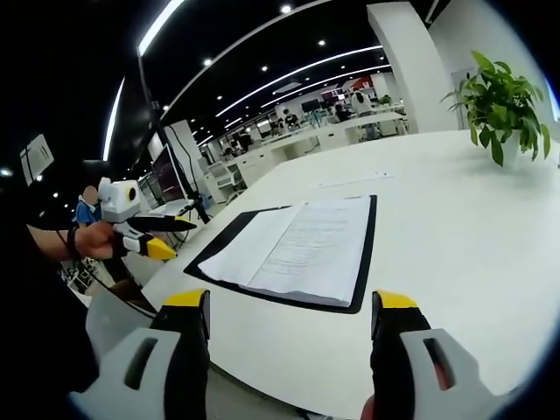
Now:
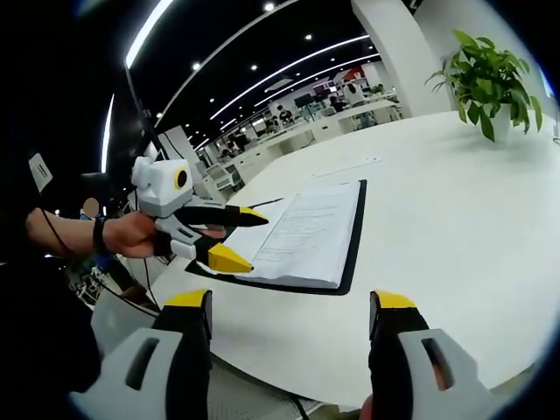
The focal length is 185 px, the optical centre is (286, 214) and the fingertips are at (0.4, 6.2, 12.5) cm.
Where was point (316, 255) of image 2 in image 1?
[327, 271]
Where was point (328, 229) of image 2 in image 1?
[339, 245]
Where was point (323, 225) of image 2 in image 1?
[333, 240]
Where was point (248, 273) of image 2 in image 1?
[253, 284]
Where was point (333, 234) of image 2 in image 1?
[344, 250]
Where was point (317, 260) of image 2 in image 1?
[328, 276]
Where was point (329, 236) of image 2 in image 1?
[340, 252]
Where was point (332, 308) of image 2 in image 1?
[343, 326]
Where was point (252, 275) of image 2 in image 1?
[258, 286]
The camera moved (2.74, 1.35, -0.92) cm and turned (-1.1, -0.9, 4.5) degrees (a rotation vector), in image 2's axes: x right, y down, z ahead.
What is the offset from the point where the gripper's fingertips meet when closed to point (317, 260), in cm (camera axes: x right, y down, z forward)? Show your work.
In image 1: (328, 276)
Lens distortion: too large to triangulate
Estimated depth ≈ 27.5 cm
Right of the camera ≈ 4.7 cm
Down from the camera ≈ 7.0 cm
From the fingertips = (right, down, depth) - fingertips = (4.7, 7.0, 27.5) - (0.4, 6.2, 12.5) = (4.3, 0.8, 15.0) cm
Between the fingers? no
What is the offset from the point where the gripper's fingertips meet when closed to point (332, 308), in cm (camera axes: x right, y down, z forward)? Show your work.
In image 1: (343, 326)
Lens distortion: too large to triangulate
Estimated depth ≈ 20.5 cm
Right of the camera ≈ 5.8 cm
Down from the camera ≈ 11.7 cm
From the fingertips = (right, down, depth) - fingertips = (5.8, 11.7, 20.5) - (0.4, 6.2, 12.5) = (5.4, 5.5, 8.0) cm
Between the fingers? no
